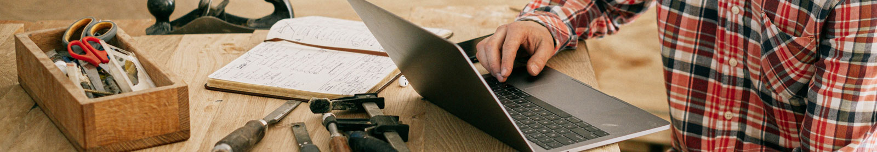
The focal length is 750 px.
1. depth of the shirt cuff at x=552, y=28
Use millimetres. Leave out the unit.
930
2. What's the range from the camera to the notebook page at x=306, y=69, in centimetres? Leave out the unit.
85.4
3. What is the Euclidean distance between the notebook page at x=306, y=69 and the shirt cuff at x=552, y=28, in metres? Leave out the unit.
0.307
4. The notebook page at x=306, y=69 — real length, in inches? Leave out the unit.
8.3
